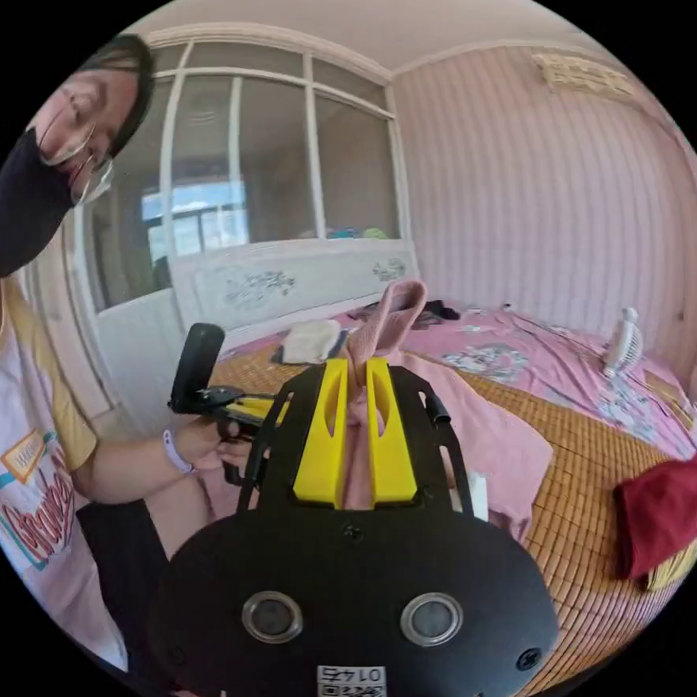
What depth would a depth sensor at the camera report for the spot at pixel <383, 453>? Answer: roughly 67 millimeters
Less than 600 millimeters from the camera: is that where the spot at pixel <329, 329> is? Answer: no
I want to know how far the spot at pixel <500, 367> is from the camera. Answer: roughly 730 millimeters
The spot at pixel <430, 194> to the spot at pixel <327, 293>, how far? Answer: roughly 1289 millimeters
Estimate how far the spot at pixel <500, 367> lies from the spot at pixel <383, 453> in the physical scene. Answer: roughly 871 millimeters
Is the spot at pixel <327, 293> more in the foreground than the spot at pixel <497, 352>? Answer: no
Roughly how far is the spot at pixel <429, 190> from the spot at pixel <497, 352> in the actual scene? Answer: roughly 1559 millimeters
